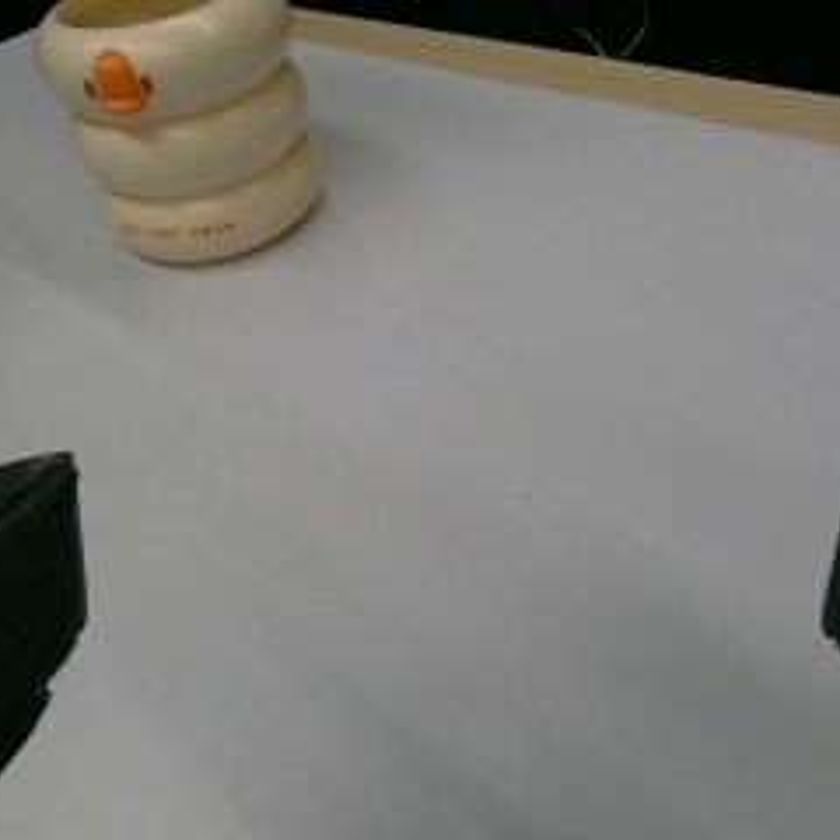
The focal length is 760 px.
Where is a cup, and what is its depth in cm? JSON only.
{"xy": [169, 75], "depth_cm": 27.6}
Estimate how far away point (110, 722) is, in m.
0.197
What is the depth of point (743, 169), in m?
0.336
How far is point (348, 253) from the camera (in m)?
0.331
